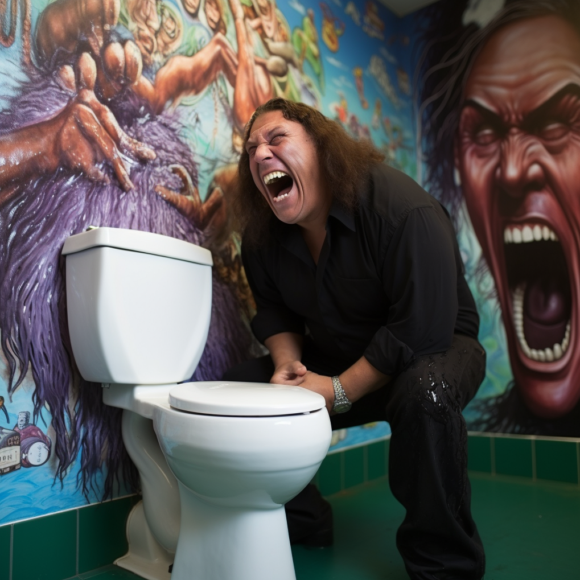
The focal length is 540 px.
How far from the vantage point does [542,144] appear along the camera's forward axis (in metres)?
2.06

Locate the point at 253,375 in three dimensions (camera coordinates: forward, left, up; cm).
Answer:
(149, 10, -23)

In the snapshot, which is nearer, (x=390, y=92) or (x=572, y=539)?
(x=572, y=539)

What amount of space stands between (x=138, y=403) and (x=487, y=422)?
1.49m

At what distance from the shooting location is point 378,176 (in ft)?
4.39

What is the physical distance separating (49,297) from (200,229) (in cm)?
49

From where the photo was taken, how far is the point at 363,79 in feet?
7.50

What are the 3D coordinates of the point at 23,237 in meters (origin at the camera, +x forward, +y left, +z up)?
(1.21, 0.59, 0.12)

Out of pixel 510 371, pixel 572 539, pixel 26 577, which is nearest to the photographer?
pixel 26 577

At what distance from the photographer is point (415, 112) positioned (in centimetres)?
251

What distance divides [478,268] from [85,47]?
1.62 m

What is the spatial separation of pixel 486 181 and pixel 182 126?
1272 mm

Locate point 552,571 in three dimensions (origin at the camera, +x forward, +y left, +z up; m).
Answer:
(1.23, -0.59, -0.64)

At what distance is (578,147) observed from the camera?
1.98m

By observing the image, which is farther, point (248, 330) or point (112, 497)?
point (248, 330)

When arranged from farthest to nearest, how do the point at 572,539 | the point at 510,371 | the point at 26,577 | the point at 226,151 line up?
the point at 510,371 > the point at 226,151 > the point at 572,539 > the point at 26,577

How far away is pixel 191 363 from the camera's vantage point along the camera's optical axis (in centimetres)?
138

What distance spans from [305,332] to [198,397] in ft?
2.58

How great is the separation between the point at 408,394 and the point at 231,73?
116cm

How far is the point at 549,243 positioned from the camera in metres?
2.03

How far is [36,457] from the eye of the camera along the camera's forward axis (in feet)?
3.96

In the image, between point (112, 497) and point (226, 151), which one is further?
point (226, 151)

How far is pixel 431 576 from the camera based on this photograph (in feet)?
3.53
